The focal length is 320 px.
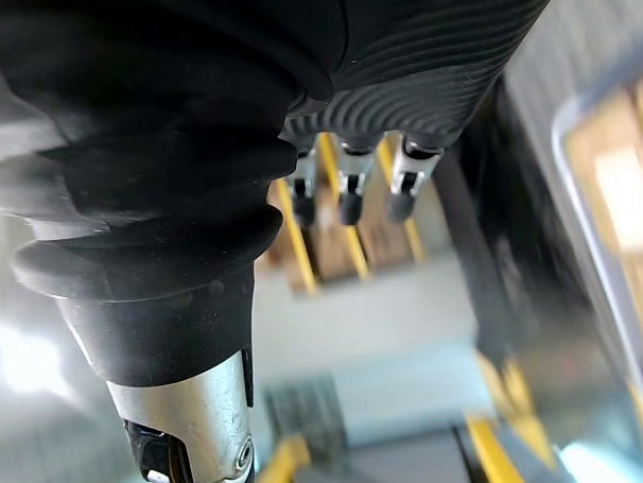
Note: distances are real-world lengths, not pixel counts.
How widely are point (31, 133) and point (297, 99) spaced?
0.148 ft

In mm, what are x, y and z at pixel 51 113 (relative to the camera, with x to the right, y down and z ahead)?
(-36, -17, 42)

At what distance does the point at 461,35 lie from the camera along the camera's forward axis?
0.070m

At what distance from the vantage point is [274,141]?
0.064 metres

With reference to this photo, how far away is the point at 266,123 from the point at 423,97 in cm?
4.8

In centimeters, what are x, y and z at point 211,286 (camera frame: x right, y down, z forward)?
(-2.3, 1.0, 6.8)

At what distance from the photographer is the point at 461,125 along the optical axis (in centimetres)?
10.8

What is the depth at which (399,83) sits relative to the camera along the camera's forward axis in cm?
8.1

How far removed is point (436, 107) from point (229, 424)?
10.4 cm

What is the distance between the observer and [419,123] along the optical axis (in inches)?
3.99

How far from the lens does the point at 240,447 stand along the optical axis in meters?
0.087

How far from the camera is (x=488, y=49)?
76 millimetres

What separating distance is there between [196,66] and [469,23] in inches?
2.17

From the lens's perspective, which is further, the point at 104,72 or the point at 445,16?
the point at 445,16

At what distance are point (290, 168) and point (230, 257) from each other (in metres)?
0.023

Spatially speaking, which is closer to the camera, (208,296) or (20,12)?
(20,12)

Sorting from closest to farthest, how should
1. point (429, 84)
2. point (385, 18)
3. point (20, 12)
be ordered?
point (20, 12), point (385, 18), point (429, 84)

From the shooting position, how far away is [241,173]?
2.31 inches

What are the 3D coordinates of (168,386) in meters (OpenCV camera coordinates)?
(-0.035, 0.034, 0.071)

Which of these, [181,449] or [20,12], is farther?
[181,449]

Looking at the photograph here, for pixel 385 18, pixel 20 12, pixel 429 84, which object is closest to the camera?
pixel 20 12

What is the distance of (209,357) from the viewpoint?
7.4cm
